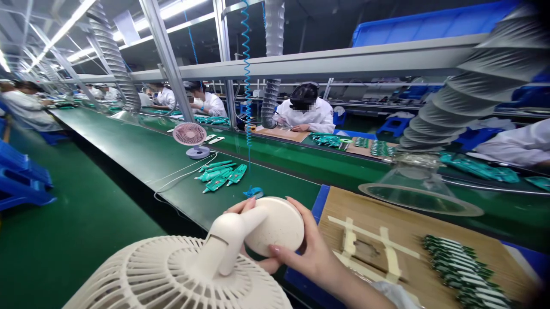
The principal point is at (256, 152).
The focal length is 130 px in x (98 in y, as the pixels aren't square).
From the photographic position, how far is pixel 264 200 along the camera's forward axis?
0.758 ft

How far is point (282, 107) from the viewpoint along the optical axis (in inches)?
47.93

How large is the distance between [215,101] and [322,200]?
5.320 ft

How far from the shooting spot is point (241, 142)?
44.48 inches

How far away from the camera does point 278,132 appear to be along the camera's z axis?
1035 millimetres

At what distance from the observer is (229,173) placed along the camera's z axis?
0.547 meters

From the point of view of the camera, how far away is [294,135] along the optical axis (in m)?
0.989

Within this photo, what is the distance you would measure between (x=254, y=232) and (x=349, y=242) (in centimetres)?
25.0

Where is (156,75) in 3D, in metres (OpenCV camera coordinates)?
(-0.625, -0.640, 0.837)

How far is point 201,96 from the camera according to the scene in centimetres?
150.5

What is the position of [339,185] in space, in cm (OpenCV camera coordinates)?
(33.9, 17.8, 54.4)

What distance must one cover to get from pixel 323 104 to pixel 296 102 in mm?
256

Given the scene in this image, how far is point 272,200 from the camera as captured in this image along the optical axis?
224 mm

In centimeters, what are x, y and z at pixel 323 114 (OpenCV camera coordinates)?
(53.6, -40.6, 107.7)

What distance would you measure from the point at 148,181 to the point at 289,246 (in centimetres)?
58.9

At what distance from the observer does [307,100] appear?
92.7 centimetres
